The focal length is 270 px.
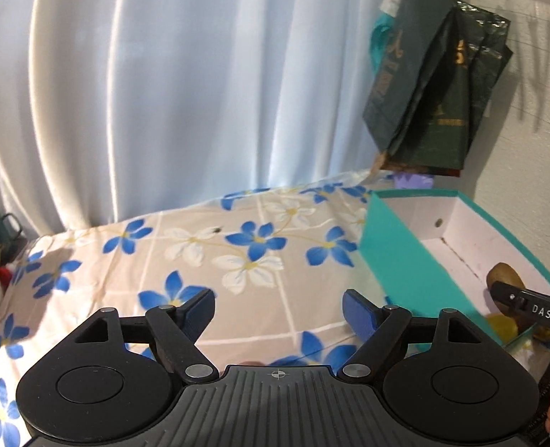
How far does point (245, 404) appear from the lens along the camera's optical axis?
48 millimetres

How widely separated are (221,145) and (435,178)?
43.9 cm

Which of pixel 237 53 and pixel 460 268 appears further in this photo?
pixel 237 53

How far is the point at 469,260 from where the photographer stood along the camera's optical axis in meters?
0.40

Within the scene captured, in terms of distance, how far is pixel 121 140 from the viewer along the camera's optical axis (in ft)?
1.34

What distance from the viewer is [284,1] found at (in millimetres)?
395

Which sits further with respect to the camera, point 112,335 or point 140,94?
point 140,94

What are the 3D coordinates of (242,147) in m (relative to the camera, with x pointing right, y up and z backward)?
(-0.068, 0.161, -0.549)

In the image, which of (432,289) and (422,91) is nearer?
(432,289)

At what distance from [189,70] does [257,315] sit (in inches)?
16.73

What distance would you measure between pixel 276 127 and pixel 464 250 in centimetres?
46.2

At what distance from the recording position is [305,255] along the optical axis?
1.391 feet

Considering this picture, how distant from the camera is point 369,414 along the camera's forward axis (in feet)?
0.14

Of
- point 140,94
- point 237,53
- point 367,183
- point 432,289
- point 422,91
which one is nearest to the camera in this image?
point 432,289

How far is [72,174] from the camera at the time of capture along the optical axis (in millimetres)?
391

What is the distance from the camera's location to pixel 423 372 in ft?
0.17

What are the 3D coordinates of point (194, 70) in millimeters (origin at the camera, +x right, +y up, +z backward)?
(-147, 281, -416)

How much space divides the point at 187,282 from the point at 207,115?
31.7 cm

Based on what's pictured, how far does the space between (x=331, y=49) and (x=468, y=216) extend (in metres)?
0.43

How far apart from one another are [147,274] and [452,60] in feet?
1.95

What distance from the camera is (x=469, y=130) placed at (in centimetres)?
37.2

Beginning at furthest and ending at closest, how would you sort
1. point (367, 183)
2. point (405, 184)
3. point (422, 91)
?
point (367, 183) > point (405, 184) > point (422, 91)

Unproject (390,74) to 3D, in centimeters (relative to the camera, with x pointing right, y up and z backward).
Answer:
(21.3, 27.7, -40.8)
